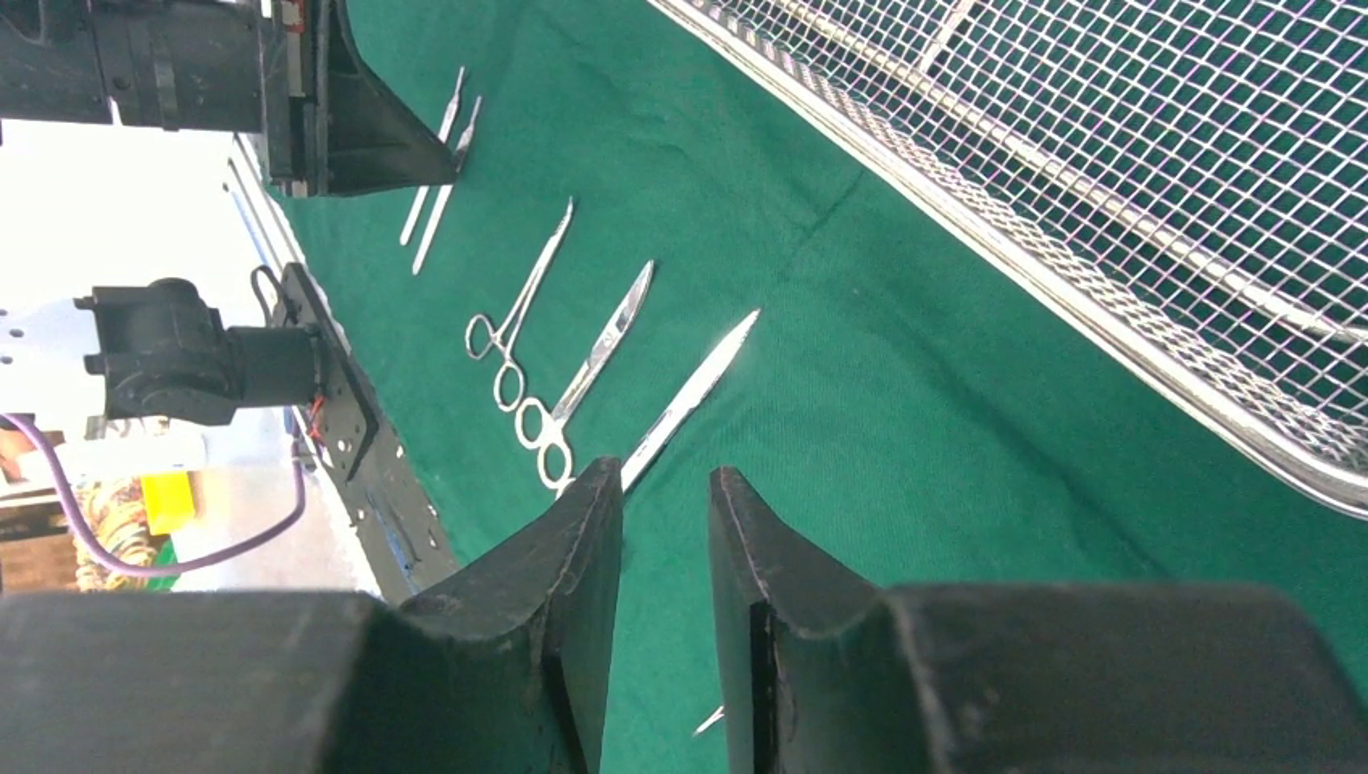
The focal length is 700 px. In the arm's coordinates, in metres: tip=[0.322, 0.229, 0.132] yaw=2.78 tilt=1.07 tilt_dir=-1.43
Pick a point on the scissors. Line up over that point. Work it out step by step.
Scissors: pixel (500, 334)
Where the gripper would land: (893, 450)
Gap right in the picture ≈ -0.232 m
Gap up in the picture ≈ 0.054 m
Picture right, in the arm's axes = (cos(yaw), sin(yaw)) = (cos(2.78), sin(2.78)) = (-0.935, 0.354)
Picture up, in the arm's axes = (-sin(yaw), cos(yaw)) = (-0.354, -0.935)
Move = gap right × picture right + gap up × picture up = -0.232 × (-0.935, 0.354) + 0.054 × (-0.354, -0.935) = (0.198, -0.133) m
Target = tip + move = (0.322, 0.229) + (0.198, -0.133) = (0.520, 0.096) m
Distance to move = √(0.198² + (-0.133)²) = 0.239 m
Lined up already (within 0.02 m)? 0.239 ≥ 0.02, so no
